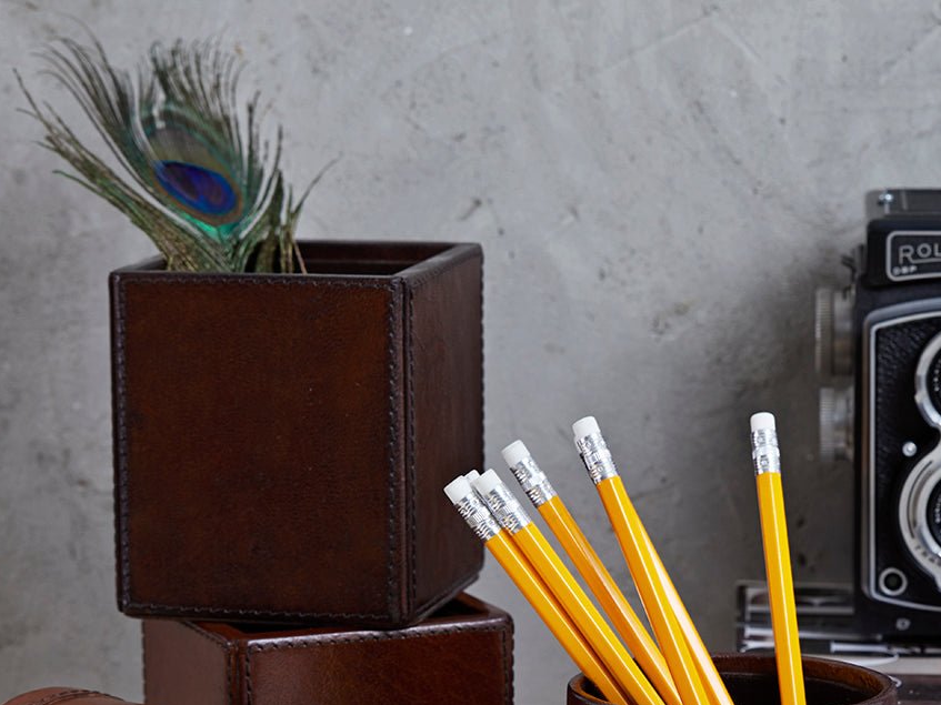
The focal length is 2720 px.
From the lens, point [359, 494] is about 76.8 centimeters away.
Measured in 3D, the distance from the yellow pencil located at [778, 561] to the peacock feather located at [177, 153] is 22.3 centimeters.
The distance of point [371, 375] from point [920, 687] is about 18.3 centimeters.
